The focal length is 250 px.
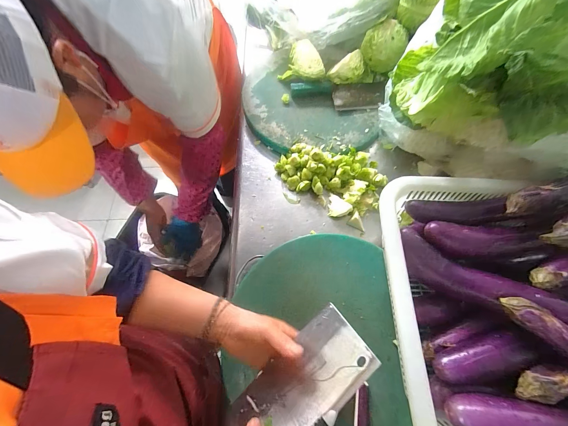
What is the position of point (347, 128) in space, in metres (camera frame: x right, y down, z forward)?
(0.160, -0.213, 0.633)

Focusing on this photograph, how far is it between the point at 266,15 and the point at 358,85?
0.370 meters

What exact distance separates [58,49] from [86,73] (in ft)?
0.169

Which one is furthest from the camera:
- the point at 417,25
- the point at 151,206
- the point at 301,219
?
the point at 151,206

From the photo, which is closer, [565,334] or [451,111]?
[565,334]

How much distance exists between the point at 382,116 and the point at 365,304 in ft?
1.292

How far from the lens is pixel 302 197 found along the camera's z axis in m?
0.588

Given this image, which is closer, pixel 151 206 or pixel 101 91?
pixel 101 91

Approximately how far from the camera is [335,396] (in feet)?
0.930

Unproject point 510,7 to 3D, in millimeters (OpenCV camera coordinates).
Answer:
(322, -293, 360)

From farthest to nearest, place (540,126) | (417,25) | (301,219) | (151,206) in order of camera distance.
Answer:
(151,206) > (417,25) > (301,219) > (540,126)

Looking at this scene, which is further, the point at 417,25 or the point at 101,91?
the point at 417,25

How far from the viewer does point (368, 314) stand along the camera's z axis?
45.5 cm

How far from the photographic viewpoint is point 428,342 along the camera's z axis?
16.08 inches

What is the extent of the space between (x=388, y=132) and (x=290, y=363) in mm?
525

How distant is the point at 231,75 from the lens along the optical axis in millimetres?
766

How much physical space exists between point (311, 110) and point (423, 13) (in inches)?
13.37

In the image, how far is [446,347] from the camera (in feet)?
1.277

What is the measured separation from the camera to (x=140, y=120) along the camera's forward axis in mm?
557

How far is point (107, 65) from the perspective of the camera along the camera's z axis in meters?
0.406

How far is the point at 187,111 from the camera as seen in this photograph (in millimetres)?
494

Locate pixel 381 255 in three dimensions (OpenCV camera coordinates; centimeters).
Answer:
(19.1, 8.4, 49.7)

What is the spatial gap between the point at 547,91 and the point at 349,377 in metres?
0.484
